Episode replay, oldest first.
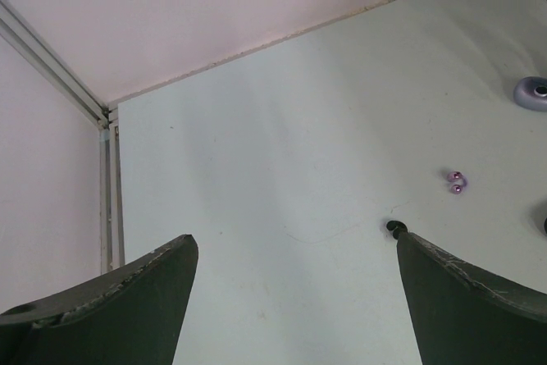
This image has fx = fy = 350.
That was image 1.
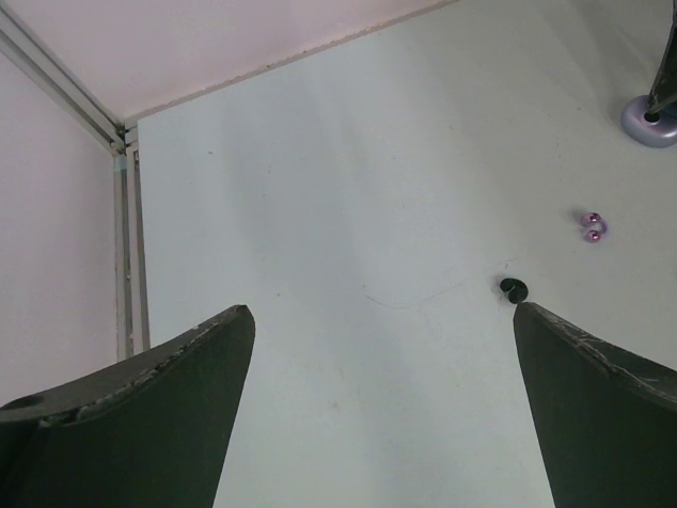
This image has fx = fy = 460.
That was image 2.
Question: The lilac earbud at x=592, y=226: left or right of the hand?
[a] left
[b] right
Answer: [b] right

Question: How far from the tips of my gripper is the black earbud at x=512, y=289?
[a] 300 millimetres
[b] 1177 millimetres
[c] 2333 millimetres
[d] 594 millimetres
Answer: [a] 300 millimetres

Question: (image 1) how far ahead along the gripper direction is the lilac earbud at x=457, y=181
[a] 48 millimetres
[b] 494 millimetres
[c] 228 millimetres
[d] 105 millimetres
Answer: [c] 228 millimetres

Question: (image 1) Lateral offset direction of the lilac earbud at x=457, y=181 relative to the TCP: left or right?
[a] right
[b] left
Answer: [a] right

